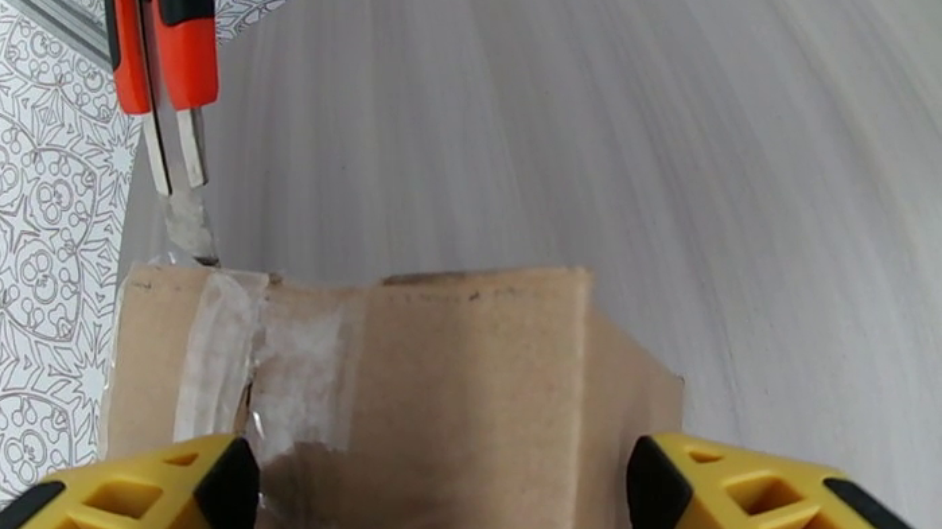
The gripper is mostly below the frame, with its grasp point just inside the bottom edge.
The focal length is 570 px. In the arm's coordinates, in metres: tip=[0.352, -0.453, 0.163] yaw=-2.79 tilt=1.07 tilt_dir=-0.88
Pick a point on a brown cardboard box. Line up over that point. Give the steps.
Brown cardboard box: pixel (458, 384)
Going straight down, the gripper lands at: (629, 464)
Error right in the image ≈ 0.007 m, after correcting for the viewing angle (in raw pixels, the point is left of the landing spot)
Error up in the image ≈ 0.016 m
Image right, in the arm's axes = (cos(yaw), sin(yaw)) = (cos(-2.79), sin(-2.79)) = (-0.939, -0.344)
Image up, in the arm's axes = (-sin(yaw), cos(yaw)) = (0.344, -0.939)
Move = error right * image right + error up * image up = 0.007 * (-0.939, -0.344) + 0.016 * (0.344, -0.939) = (-0.001, -0.017) m
Goal = tip + move = (0.352, -0.453) + (-0.001, -0.017) = (0.351, -0.470) m
Length of the move = sqrt((-0.001)^2 + (-0.017)^2) = 0.017 m
Already lined up (within 0.02 m)? 0.017 < 0.02, so yes
